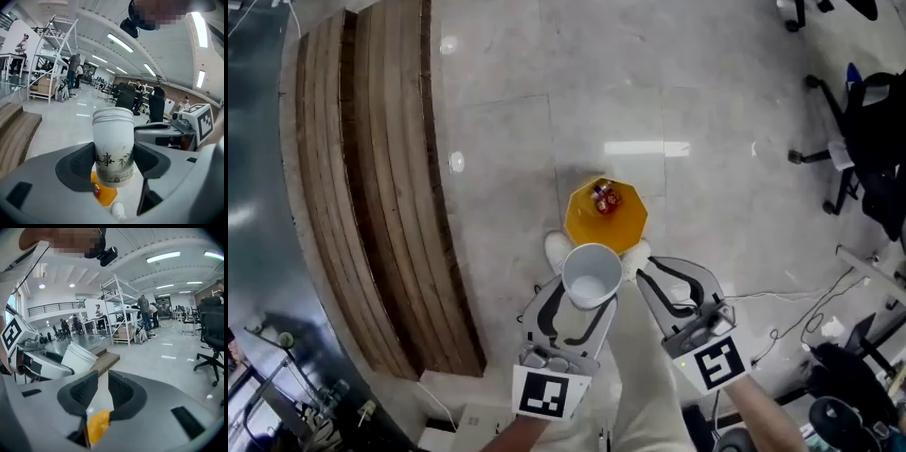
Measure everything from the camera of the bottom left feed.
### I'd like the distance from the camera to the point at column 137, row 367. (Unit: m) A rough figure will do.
I'd estimate 1.0 metres.

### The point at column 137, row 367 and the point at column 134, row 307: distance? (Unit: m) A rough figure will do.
2.2 metres or so.

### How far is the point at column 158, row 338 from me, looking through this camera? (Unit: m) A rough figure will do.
1.9 metres.

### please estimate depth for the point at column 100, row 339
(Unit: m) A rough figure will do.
Estimated at 1.9 metres.

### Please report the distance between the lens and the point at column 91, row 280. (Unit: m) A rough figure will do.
About 5.2 metres from the camera.

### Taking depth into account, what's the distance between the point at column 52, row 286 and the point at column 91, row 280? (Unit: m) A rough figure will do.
They're about 4.0 metres apart.

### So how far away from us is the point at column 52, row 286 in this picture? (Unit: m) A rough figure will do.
Somewhere near 3.5 metres.

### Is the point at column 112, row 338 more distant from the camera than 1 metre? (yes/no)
Yes

